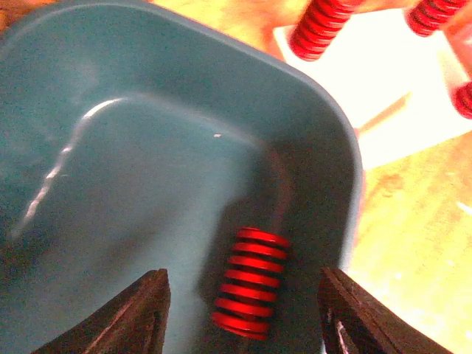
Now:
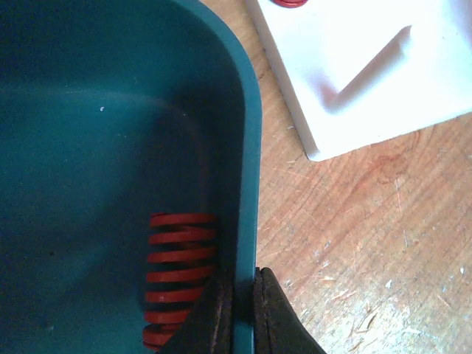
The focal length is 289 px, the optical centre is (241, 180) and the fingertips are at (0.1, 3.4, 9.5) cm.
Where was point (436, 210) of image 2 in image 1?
[427, 216]
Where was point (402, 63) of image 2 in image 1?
[403, 111]
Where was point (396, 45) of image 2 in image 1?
[402, 101]
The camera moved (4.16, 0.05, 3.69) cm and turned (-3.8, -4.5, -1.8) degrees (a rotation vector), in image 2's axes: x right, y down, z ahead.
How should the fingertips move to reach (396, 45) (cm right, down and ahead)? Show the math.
In image 1: (402, 101)
Lens distortion: small
Without the rotation = (402, 101) rotated by (3.8, 4.5, 1.8) degrees = (440, 81)
Shift in x = 440 − 396 = 44 px
Pixels from centre = 440 − 241 = 199 px
Depth = (focal length × move right − pixels from centre × move ahead) / shift = (289 × 4.16 − 199 × 3.69) / 44 = (1202.24 − 734.31) / 44 = 467.93 / 44 = 10.6 cm
Right of the camera = (x − centre x) × depth / focal length = (396 − 241) × 10.6 / 289 = 5.7 cm
Down from the camera = (y − centre y) × depth / focal length = (45 − 180) × 10.6 / 289 = -5.0 cm
Offset = (right, down, depth) − fingertips = (5.7, -5.0, 10.6) − (0.1, 3.4, 9.5) = (5.6, -8.4, 1.1) cm
Would the fingertips close on that exact spot? no
